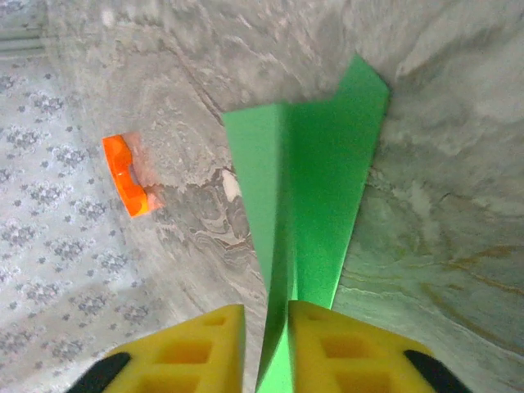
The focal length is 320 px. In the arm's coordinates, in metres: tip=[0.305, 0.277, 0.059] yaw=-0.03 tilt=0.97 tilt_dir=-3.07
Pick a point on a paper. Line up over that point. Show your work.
Paper: pixel (319, 196)
Spot straight below the gripper: (358, 263)
Gap right in the picture ~ -0.018 m
Gap up in the picture ~ 0.020 m
Picture right, in the arm's axes = (cos(yaw), sin(yaw)) = (cos(-0.03), sin(-0.03)) = (1.000, -0.030)
Picture up, in the arm's axes = (-sin(yaw), cos(yaw)) = (0.030, 1.000)
Move = gap right * picture right + gap up * picture up = -0.018 * (1.000, -0.030) + 0.020 * (0.030, 1.000) = (-0.017, 0.021) m
Target = tip + move = (0.305, 0.277) + (-0.017, 0.021) = (0.288, 0.298) m
Length of the move = sqrt((-0.017)**2 + 0.021**2) = 0.027 m
Lined up already (within 0.02 m)? 0.027 >= 0.02, so no
